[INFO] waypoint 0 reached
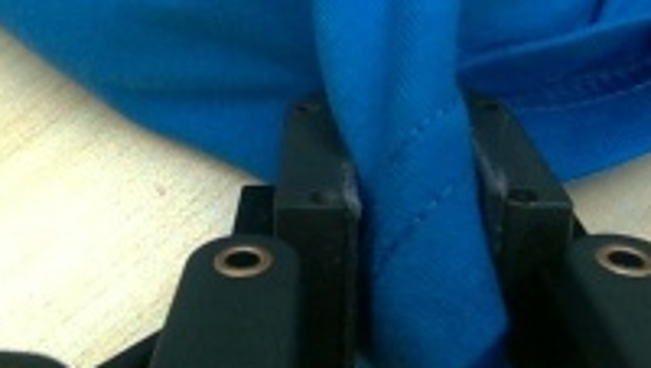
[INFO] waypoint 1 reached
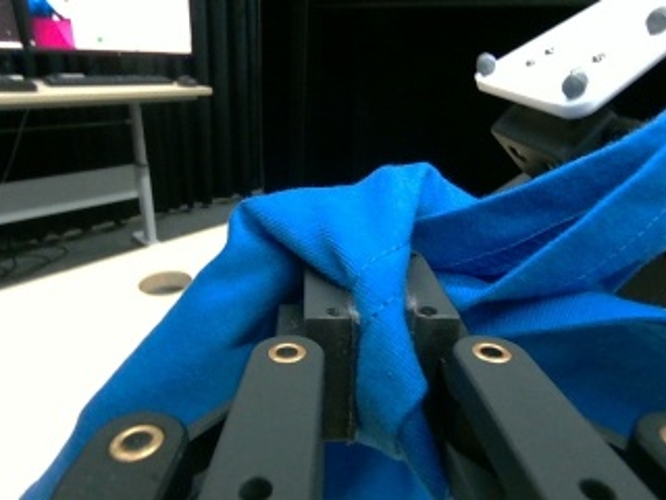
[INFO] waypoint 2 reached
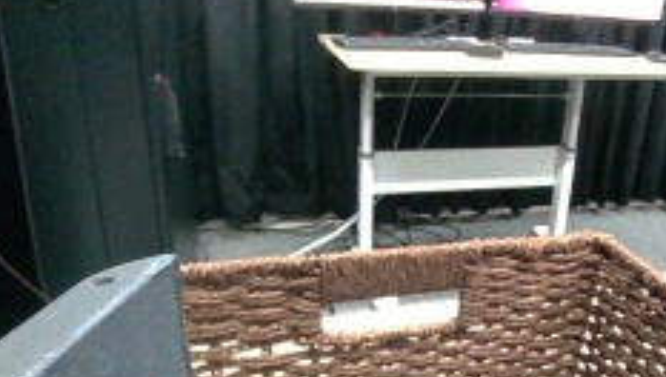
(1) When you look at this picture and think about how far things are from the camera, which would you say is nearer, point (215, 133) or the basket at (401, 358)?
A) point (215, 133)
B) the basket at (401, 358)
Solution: B) the basket at (401, 358)
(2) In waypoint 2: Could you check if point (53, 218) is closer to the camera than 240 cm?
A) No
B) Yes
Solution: B) Yes
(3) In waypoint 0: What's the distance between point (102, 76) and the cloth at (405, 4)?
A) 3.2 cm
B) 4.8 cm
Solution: B) 4.8 cm
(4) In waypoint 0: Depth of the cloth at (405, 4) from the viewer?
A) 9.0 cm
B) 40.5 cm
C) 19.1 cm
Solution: A) 9.0 cm
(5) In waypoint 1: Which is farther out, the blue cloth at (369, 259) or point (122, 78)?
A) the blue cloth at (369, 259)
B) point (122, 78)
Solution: B) point (122, 78)
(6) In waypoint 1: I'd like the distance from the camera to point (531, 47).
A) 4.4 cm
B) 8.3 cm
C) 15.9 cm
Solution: C) 15.9 cm
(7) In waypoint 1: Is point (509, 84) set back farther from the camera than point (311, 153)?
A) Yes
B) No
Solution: B) No
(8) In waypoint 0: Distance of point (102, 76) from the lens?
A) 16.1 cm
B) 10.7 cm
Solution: B) 10.7 cm
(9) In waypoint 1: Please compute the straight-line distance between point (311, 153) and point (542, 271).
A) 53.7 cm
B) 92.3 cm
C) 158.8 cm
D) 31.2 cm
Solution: C) 158.8 cm
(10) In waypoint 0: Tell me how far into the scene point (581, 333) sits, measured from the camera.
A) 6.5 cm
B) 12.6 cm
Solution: A) 6.5 cm
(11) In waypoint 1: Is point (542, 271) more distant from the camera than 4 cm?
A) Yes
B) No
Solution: A) Yes
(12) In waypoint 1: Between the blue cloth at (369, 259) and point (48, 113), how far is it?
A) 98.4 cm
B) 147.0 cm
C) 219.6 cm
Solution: C) 219.6 cm
